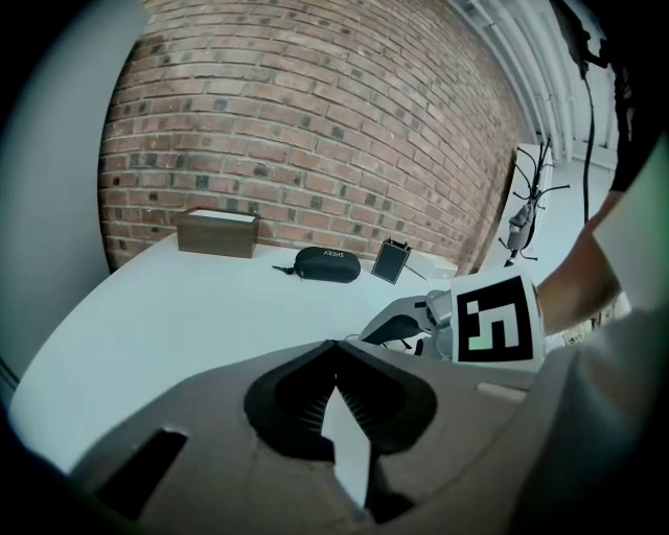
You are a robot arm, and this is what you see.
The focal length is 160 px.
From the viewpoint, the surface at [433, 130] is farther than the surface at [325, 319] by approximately 0.205 m.
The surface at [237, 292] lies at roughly 0.263 m from the camera.
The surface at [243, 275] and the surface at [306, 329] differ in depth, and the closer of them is the surface at [306, 329].
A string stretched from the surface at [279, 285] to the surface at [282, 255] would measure 0.162 m.
